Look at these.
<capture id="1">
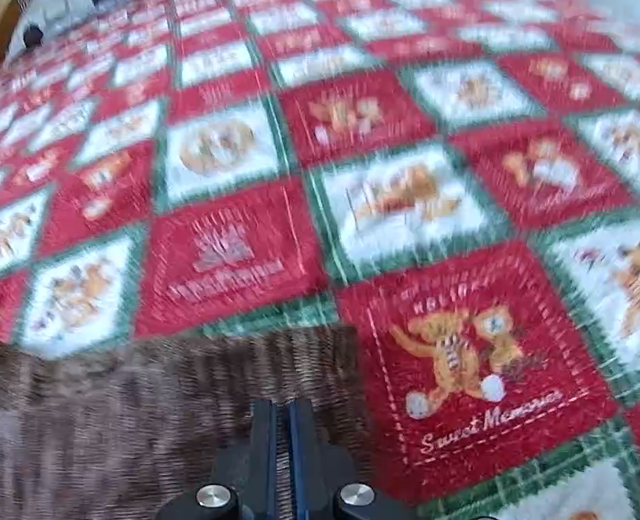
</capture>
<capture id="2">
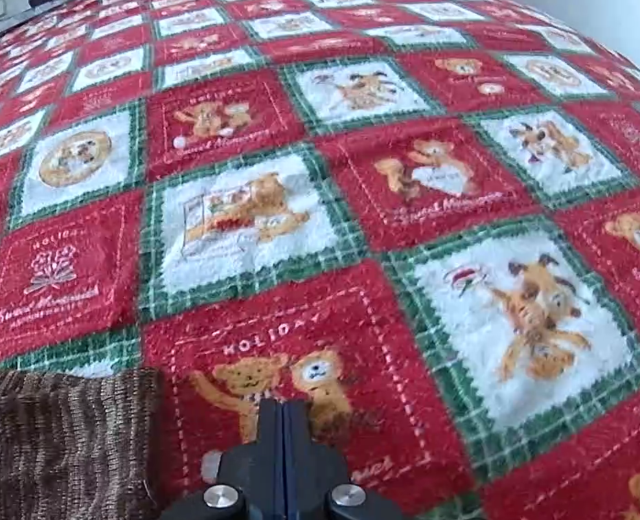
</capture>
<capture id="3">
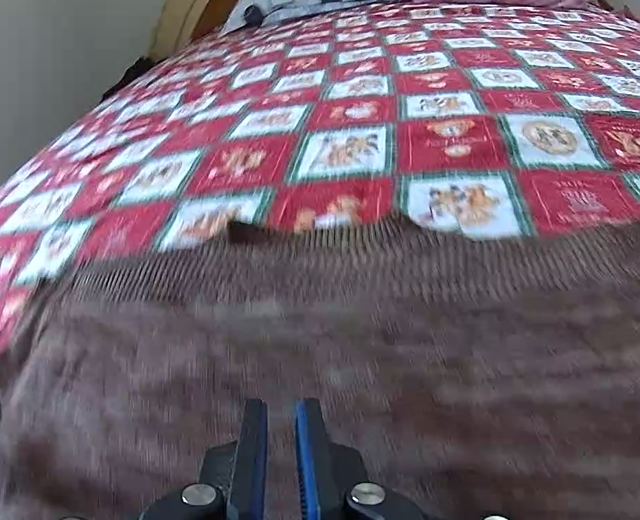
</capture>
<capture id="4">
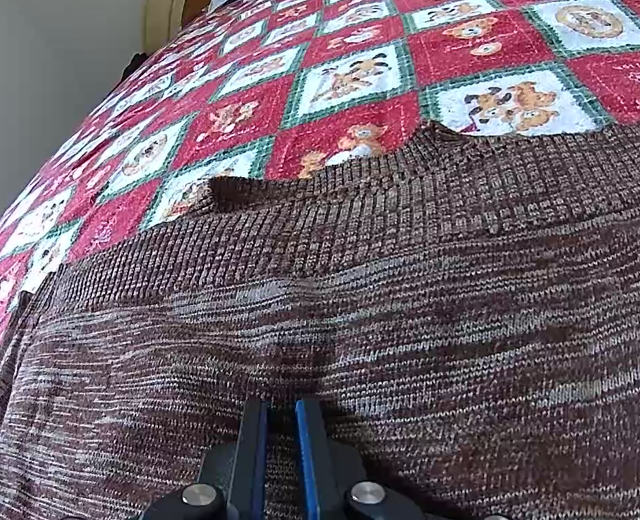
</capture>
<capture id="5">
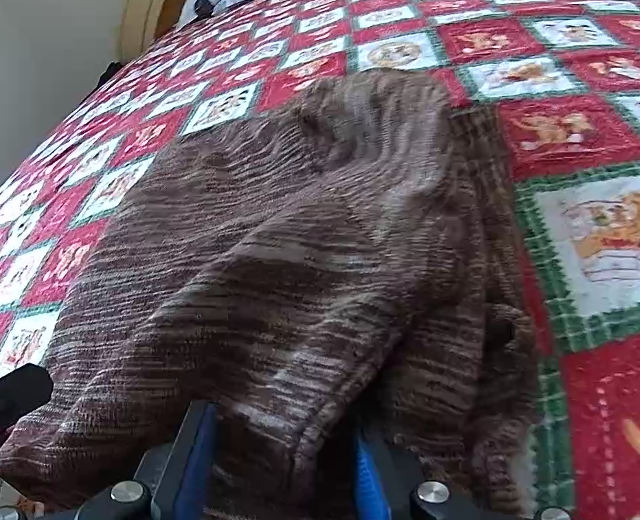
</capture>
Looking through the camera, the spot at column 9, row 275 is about 0.365 m away.
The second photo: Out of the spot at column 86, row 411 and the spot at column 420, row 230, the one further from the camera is the spot at column 420, row 230.
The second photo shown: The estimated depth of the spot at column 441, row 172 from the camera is 0.205 m.
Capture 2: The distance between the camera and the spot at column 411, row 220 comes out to 0.179 m.
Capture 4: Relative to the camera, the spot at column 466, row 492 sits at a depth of 0.082 m.
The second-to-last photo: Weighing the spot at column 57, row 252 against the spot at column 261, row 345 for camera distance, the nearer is the spot at column 261, row 345.
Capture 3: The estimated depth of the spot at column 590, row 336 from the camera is 0.160 m.
